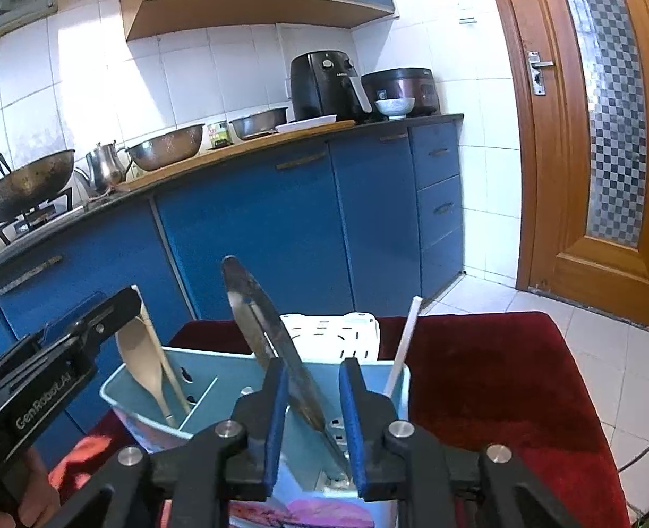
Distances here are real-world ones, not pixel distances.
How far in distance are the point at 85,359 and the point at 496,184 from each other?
4.912ft

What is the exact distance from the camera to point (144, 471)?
57mm

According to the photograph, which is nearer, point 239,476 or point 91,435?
point 239,476

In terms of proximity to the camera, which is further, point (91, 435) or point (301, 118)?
point (301, 118)

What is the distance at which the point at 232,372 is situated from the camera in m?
0.199

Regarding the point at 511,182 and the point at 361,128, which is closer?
the point at 361,128

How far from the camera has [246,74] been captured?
1.129 metres

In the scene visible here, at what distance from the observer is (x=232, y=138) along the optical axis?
1094 mm

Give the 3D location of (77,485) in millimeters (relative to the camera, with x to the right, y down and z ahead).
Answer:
(-265, 233, 211)

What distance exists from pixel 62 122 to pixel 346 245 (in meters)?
1.020

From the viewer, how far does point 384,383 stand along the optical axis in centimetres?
16.3

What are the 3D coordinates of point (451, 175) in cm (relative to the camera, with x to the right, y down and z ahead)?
(54.6, -38.7, 129.9)

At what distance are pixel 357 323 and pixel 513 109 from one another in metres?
1.270

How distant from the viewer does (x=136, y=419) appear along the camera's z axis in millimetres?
151

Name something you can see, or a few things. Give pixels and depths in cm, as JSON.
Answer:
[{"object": "metal knife", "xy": [257, 310], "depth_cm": 16.7}, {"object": "white stick", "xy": [403, 342], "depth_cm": 15.4}, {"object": "red cloth", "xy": [496, 368], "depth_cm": 30.9}, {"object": "white slotted basket", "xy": [337, 336], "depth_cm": 28.2}]

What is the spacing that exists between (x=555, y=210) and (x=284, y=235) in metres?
1.105

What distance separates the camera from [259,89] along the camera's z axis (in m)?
1.186

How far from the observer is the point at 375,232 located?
3.367ft
